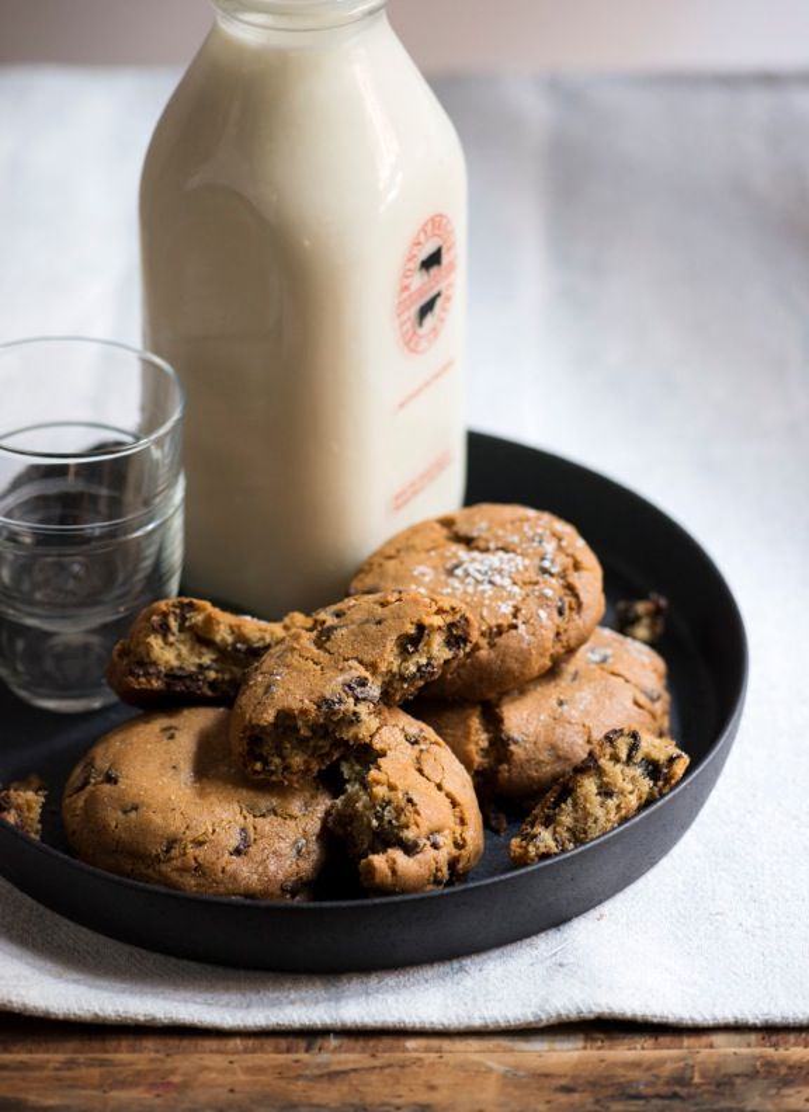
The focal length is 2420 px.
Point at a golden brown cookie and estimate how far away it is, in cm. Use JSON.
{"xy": [191, 810], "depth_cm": 70.6}
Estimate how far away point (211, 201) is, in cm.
76.2
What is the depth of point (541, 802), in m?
0.73
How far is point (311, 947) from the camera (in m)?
0.70
